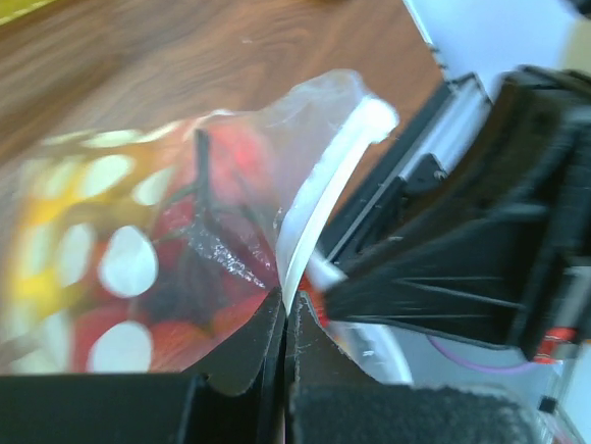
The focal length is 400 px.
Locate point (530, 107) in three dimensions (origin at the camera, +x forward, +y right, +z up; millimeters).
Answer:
(128, 78, 38)

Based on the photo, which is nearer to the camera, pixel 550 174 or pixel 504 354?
pixel 550 174

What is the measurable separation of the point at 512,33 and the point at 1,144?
628 millimetres

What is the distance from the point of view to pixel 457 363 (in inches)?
22.08

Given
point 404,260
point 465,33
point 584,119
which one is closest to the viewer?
point 584,119

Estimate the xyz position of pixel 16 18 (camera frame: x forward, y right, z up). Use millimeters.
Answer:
(308, -209, 152)

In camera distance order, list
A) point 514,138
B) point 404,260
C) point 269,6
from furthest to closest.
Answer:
point 269,6, point 404,260, point 514,138

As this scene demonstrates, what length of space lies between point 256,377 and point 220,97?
1.191 ft

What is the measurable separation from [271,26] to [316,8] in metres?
0.076

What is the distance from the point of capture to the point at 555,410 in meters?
0.681

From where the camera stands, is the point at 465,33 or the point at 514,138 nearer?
the point at 514,138

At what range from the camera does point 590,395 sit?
752 millimetres

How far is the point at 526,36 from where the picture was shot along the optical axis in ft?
1.811

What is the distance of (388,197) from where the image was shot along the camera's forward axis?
516mm

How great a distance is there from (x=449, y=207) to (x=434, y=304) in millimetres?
44

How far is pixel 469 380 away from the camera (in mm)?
573

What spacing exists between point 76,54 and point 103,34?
3.0cm

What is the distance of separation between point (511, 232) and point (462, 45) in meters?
0.582

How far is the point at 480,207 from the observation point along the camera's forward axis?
139mm

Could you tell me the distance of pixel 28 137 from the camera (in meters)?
0.305

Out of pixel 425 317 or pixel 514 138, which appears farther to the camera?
pixel 425 317

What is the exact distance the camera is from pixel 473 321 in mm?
166

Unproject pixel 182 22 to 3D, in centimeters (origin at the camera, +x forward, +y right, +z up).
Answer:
(38.0, -10.6, 18.8)
